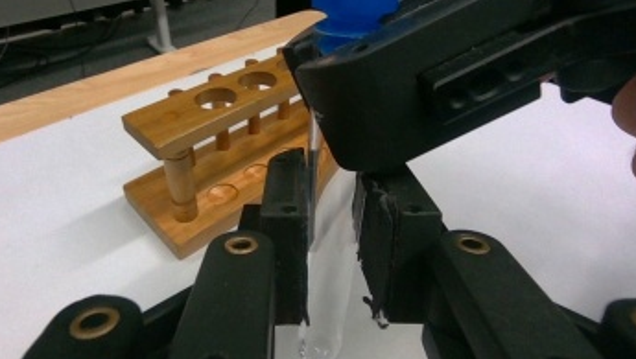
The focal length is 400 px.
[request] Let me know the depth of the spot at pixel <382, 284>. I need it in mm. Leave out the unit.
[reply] 83
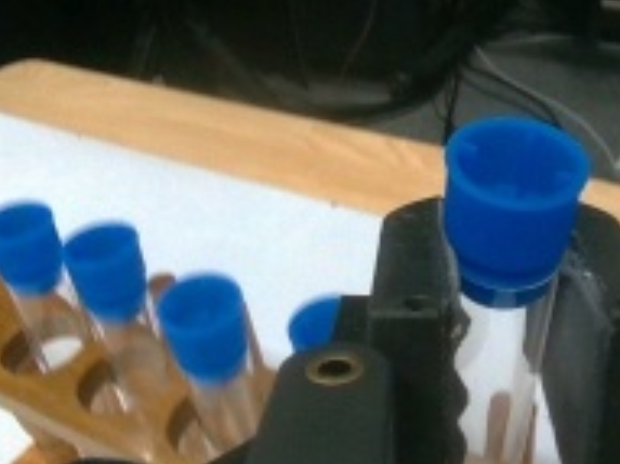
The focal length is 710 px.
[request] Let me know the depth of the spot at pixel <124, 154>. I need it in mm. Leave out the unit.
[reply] 452
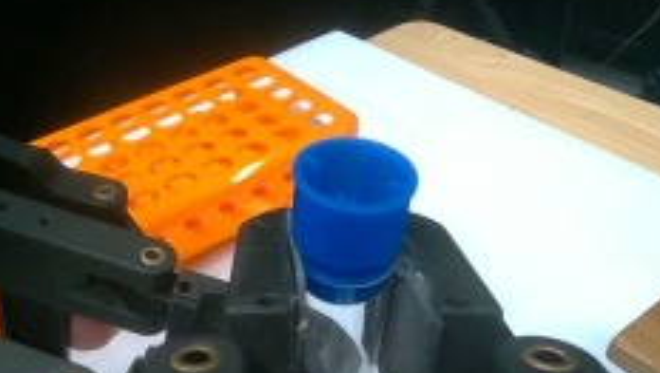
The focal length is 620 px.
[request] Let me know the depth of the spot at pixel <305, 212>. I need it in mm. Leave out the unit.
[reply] 68
